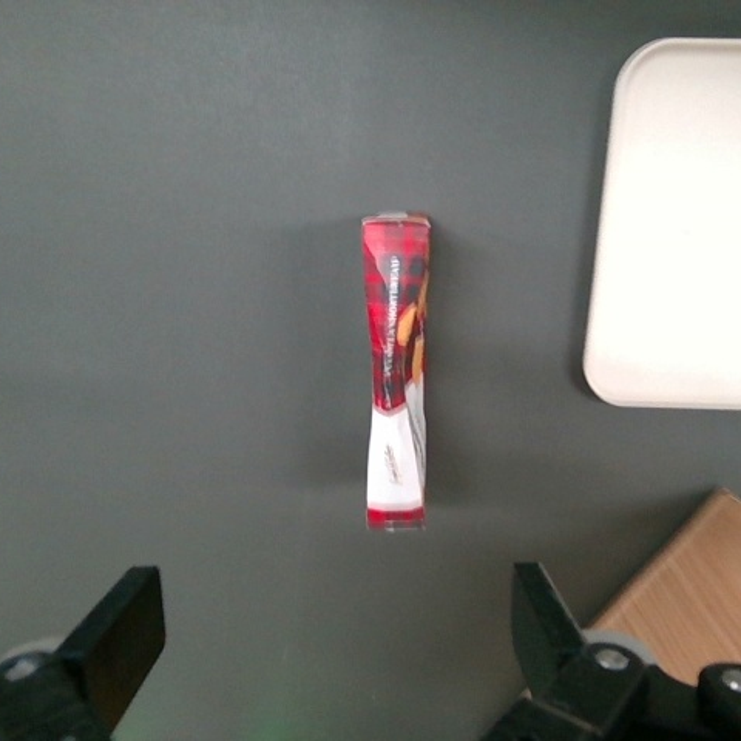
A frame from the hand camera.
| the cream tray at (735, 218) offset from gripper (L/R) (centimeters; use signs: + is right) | 28.6 |
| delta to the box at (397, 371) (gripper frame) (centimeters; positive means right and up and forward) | (2.7, 2.0, 22.3) |
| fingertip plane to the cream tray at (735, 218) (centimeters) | 31.0 |
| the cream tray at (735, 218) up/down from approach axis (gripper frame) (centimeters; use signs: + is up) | 12.4 |
